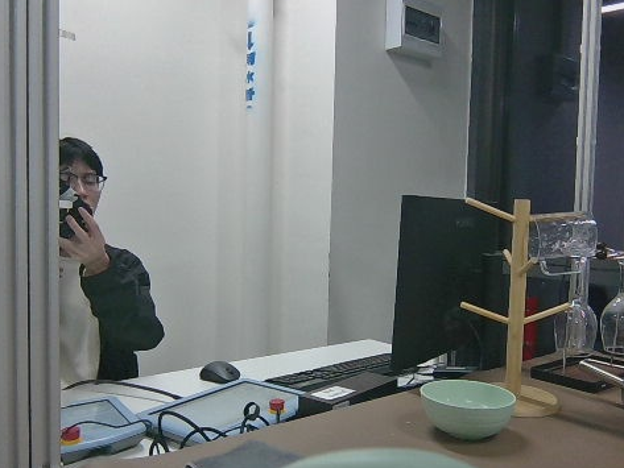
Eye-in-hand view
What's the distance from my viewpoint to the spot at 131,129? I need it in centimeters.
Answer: The spot at 131,129 lies at roughly 273.1 cm from the camera.
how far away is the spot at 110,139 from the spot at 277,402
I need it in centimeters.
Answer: Taking depth into account, the spot at 277,402 and the spot at 110,139 are 186.6 cm apart.
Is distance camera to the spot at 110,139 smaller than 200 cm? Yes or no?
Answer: No.
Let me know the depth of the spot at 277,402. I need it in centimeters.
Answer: The camera sees the spot at 277,402 at a depth of 115.0 cm.
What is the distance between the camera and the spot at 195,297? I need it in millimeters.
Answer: Measured from the camera, the spot at 195,297 is 2987 mm away.
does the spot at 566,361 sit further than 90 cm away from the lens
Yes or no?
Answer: Yes.
